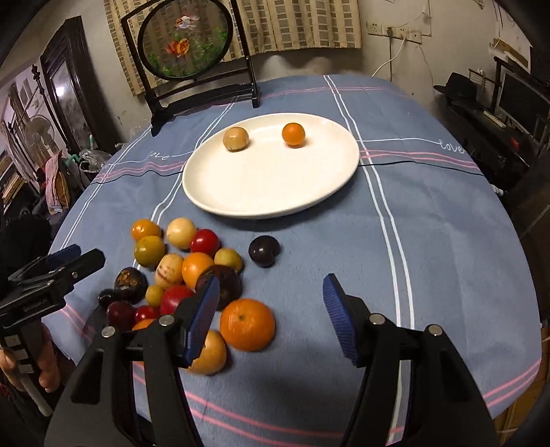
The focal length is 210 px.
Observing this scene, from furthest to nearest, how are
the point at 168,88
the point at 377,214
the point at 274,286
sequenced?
the point at 168,88
the point at 377,214
the point at 274,286

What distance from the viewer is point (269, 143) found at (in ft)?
1.14

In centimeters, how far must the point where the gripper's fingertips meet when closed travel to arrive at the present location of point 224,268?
6.4

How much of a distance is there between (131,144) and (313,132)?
570 millimetres

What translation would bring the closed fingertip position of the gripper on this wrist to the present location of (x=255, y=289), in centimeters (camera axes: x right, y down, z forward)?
(-1.7, 2.4, 6.5)

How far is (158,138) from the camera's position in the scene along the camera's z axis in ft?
1.69

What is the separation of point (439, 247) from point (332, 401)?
18.3cm

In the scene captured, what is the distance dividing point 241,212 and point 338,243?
0.340 feet

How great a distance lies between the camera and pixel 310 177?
27.4 centimetres

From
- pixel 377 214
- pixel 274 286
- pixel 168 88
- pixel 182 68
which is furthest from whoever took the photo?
pixel 168 88

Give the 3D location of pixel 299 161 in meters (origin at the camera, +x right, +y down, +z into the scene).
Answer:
(0.040, -0.094, 0.301)

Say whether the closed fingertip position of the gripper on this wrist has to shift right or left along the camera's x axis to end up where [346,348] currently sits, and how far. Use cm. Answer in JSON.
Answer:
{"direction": "right", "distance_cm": 3.0}

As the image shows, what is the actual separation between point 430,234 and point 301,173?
0.18 meters

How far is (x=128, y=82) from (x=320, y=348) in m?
1.67

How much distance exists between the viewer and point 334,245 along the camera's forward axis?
0.677ft

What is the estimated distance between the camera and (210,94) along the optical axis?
0.54 m

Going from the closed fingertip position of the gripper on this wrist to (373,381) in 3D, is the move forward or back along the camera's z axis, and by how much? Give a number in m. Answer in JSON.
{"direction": "back", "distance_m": 0.084}

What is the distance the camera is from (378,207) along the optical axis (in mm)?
225

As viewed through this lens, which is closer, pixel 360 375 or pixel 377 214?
pixel 360 375

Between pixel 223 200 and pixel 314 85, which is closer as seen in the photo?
pixel 223 200

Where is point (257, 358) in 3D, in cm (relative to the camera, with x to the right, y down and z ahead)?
(-1.3, 11.1, 15.1)

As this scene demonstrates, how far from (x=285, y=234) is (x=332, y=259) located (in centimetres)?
5.7

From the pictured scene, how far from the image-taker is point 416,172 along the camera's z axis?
0.24 meters

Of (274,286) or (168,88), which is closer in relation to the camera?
(274,286)

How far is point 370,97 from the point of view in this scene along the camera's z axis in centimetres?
41.3

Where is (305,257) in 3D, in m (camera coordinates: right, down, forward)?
(0.032, 0.032, 0.204)

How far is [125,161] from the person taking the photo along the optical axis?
0.46 m
